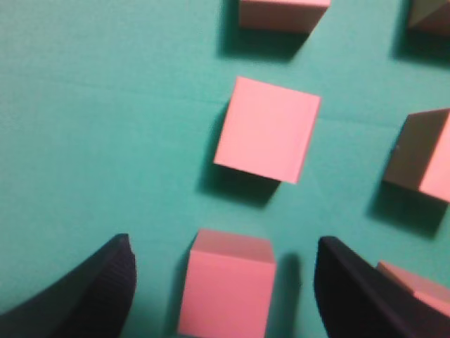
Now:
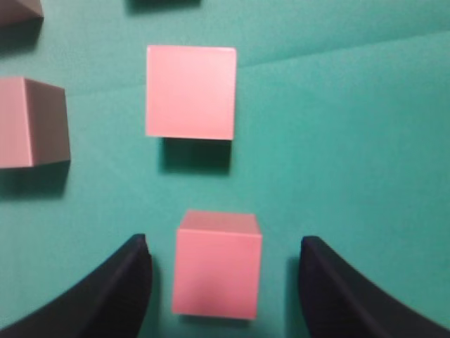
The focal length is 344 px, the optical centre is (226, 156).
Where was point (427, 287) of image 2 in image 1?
out of view
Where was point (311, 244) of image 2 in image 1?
on the gripper
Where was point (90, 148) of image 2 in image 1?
[308, 170]
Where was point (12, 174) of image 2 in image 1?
[226, 171]
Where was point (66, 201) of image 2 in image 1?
[268, 212]
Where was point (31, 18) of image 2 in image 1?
[300, 34]
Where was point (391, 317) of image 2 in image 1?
on the gripper
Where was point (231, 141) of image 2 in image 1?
[448, 206]
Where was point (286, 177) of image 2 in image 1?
out of view
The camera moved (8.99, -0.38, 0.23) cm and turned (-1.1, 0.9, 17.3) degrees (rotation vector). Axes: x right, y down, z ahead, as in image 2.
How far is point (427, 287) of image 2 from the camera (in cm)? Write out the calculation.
Match in image 1: out of view, so can't triangulate
Depth by eye ~ 15.1 cm
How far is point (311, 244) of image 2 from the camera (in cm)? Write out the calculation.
Match in image 1: it moves with the camera, so can't triangulate
Depth by eye ~ 10.8 cm
